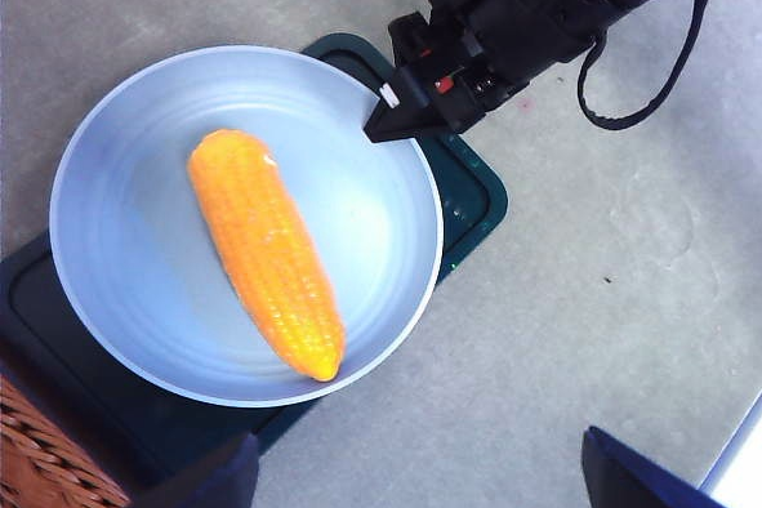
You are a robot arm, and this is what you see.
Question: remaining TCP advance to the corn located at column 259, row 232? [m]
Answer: 0.181 meters

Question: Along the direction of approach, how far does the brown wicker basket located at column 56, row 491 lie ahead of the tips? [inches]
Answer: 3.9 inches

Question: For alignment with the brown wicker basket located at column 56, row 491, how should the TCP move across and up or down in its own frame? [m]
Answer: 0.156 meters to the left; 0.090 meters down

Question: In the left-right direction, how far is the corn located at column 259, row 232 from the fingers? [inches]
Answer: 3.2 inches to the left

